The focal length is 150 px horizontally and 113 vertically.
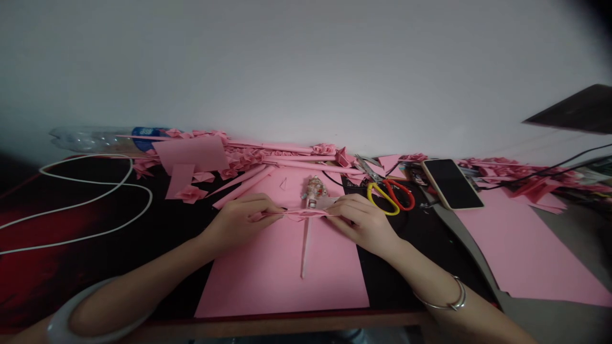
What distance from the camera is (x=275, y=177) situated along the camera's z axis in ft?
1.093

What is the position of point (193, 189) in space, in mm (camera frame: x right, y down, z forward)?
(-200, 40, 268)

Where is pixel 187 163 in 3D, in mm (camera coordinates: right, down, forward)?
(-227, -22, 290)

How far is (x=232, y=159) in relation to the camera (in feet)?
0.978

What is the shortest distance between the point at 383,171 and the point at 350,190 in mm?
128

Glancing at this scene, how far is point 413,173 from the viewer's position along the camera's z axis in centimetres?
40.9

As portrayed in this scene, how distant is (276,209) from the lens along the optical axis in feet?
0.722

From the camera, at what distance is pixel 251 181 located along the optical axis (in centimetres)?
31.0

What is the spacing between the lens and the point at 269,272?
0.216 metres

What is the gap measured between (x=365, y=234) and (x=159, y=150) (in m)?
0.396

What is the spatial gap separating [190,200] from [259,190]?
0.387 ft

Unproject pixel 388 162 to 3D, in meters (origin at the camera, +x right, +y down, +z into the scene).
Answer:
(0.227, -0.036, 0.416)

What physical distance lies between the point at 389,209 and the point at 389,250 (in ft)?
0.487

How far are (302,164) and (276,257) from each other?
24.4 centimetres

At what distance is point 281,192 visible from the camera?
0.310 metres

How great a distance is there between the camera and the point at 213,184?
310 mm

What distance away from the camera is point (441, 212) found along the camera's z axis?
1.110ft
